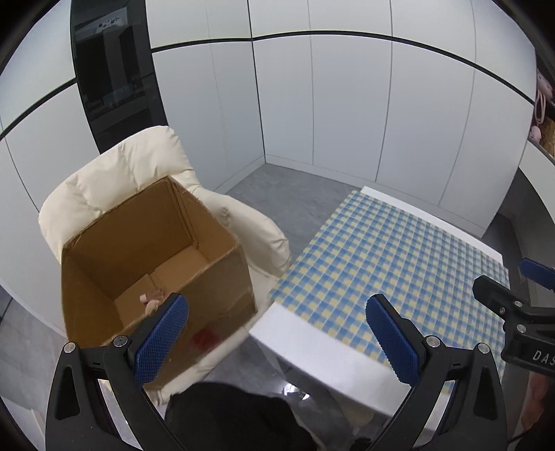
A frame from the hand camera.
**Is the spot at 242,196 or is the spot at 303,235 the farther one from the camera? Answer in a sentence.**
Of the spot at 242,196 and the spot at 303,235, the one sitting further away is the spot at 242,196.

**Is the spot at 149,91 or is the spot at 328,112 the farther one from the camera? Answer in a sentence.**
Of the spot at 149,91 and the spot at 328,112, the one sitting further away is the spot at 328,112.

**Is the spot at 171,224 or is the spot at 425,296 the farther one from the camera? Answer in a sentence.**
Of the spot at 171,224 and the spot at 425,296, the one sitting further away is the spot at 171,224.

